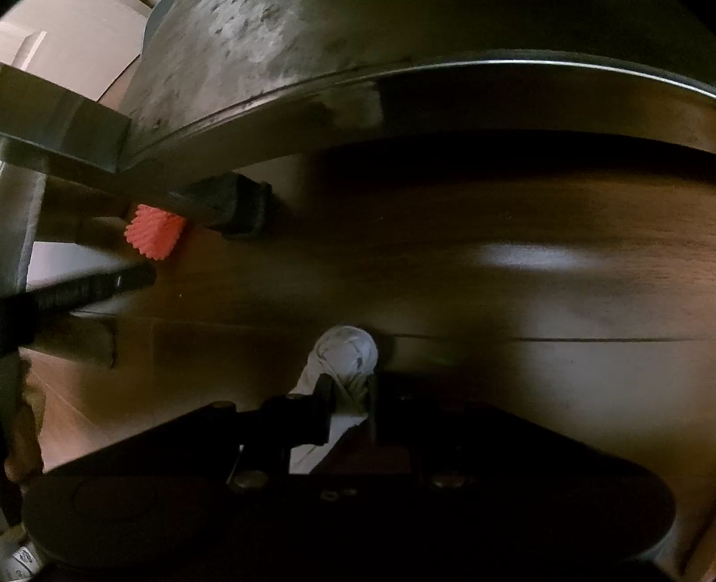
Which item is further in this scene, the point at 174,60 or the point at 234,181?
the point at 234,181

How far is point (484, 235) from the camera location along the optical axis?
5.65 inches

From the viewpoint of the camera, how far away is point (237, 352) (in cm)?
20.0

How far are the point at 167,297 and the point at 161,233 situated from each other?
0.05 metres

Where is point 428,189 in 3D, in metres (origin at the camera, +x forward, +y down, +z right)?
(0.154, -0.062, 0.040)

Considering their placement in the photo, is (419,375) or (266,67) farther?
(419,375)

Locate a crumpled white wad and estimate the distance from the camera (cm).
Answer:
(345, 358), 13.6 cm

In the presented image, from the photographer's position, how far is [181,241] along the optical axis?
22.6 centimetres

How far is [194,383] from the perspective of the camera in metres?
0.22

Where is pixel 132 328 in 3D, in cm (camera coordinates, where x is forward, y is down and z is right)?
(25.5, 1.4, -19.4)

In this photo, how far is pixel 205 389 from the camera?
213 millimetres

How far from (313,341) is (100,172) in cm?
13.7

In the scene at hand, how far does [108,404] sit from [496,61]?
0.40m

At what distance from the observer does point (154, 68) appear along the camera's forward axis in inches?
4.22

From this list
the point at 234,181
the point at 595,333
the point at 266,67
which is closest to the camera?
the point at 266,67

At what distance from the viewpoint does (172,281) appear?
0.752 feet

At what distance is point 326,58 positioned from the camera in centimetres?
7.4
